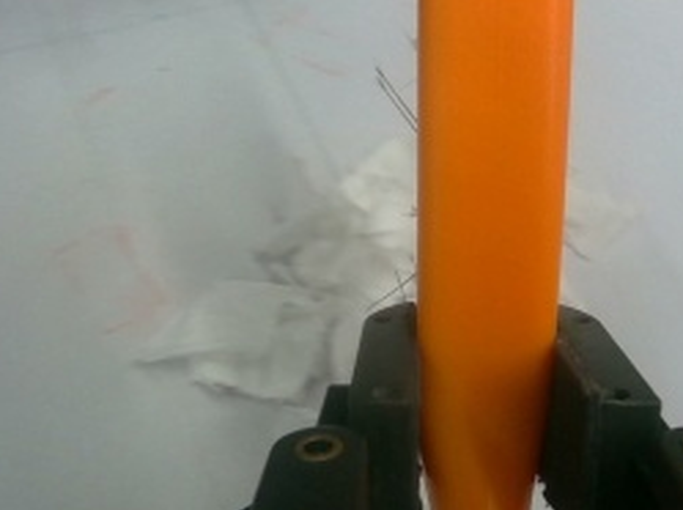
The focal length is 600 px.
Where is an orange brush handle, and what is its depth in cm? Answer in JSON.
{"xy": [495, 34], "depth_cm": 8.0}
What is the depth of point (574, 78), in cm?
30.7
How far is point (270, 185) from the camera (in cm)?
25.6
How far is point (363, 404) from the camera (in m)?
0.076
